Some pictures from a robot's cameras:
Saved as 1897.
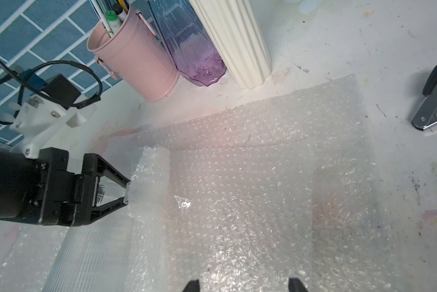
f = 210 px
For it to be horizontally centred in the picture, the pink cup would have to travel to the right.
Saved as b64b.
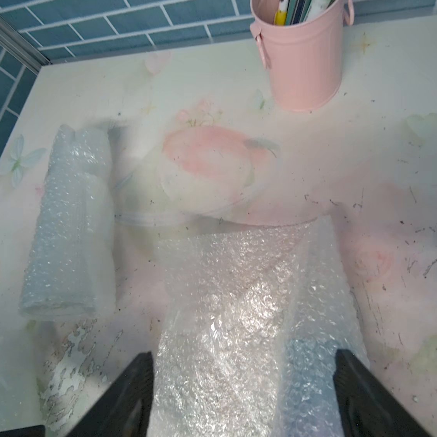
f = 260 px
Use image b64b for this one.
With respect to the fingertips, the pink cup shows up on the right side of the frame.
